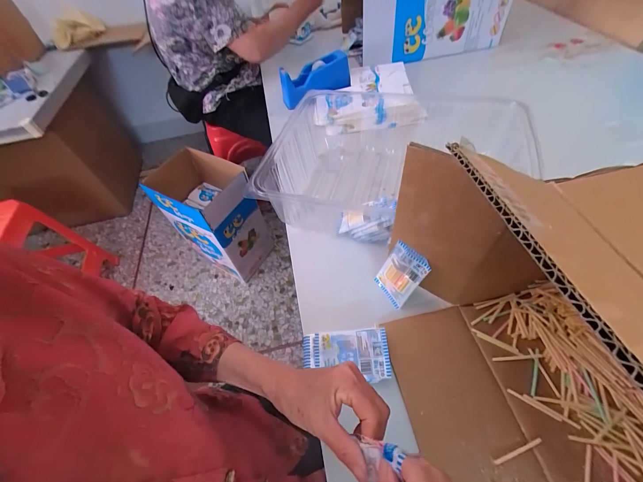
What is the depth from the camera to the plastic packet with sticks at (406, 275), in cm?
45.1
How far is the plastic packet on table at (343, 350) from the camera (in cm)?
41.4
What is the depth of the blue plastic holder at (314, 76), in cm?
82.9
